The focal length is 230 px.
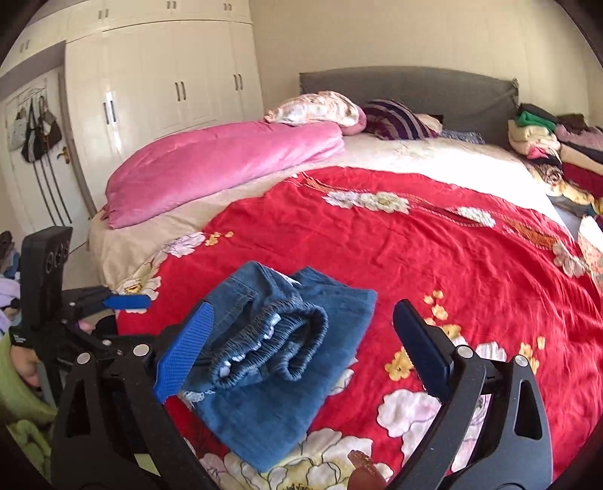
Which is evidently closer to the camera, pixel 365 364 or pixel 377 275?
pixel 365 364

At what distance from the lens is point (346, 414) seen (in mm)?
168

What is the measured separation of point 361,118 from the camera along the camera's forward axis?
4.626ft

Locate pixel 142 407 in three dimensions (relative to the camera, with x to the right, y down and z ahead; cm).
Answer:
(-4.5, 4.7, 4.1)

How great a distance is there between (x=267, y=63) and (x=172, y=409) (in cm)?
325.9

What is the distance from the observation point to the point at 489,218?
0.399 metres

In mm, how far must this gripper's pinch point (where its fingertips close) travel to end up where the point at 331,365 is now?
113

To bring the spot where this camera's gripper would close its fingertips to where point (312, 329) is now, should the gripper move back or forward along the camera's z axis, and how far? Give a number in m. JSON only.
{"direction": "forward", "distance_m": 0.090}

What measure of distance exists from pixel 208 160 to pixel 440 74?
195.3 centimetres

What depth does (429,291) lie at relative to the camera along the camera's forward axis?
280mm

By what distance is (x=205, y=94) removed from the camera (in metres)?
2.031

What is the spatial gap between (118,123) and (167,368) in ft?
7.859

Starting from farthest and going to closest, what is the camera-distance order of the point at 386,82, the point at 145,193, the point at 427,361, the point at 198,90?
the point at 198,90
the point at 386,82
the point at 145,193
the point at 427,361

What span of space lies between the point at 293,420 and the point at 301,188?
1.846 ft

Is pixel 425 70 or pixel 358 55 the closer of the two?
pixel 425 70

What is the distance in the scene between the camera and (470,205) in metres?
0.460

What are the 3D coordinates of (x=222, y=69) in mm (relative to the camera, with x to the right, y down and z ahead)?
(-914, -1981, 2044)

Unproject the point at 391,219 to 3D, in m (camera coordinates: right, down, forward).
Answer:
(0.177, -0.040, 0.435)

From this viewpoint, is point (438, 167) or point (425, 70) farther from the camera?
point (425, 70)

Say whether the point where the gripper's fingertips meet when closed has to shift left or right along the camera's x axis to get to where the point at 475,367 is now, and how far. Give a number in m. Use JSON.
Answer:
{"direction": "right", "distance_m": 0.058}

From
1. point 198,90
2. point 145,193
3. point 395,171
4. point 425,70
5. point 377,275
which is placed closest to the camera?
point 377,275

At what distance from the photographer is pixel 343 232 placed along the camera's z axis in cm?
41.6

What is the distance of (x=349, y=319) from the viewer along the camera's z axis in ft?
0.795

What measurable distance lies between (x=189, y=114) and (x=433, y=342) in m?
2.658

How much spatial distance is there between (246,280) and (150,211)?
573 mm

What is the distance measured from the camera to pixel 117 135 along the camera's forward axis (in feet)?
4.787

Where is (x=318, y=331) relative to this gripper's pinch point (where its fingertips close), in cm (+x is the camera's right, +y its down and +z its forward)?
(1.5, 5.2, 8.5)
